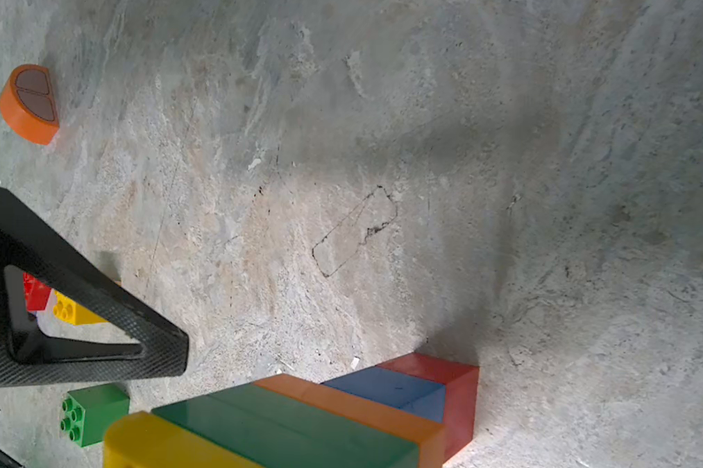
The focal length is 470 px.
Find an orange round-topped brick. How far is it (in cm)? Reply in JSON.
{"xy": [26, 96], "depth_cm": 44.1}
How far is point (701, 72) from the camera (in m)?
0.158
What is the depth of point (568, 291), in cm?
18.5
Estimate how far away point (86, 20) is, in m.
0.414
